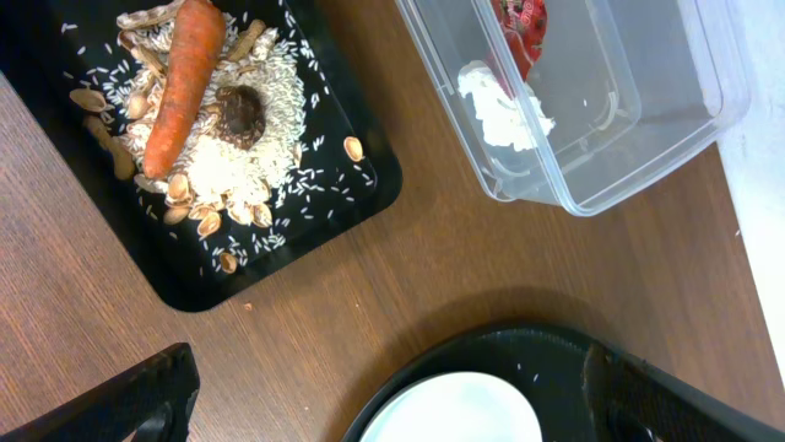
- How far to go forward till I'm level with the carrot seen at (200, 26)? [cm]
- 21.7 cm
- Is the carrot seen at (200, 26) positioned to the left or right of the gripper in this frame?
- left
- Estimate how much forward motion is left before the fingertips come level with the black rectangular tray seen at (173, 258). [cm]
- 17.9 cm
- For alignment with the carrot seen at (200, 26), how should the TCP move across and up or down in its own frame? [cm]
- 12.6 cm left; 7.3 cm up
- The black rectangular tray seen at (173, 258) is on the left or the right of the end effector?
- left
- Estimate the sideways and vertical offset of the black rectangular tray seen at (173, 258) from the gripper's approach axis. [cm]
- 16.2 cm left; 8.0 cm down
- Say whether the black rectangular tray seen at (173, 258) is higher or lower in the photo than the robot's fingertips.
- higher
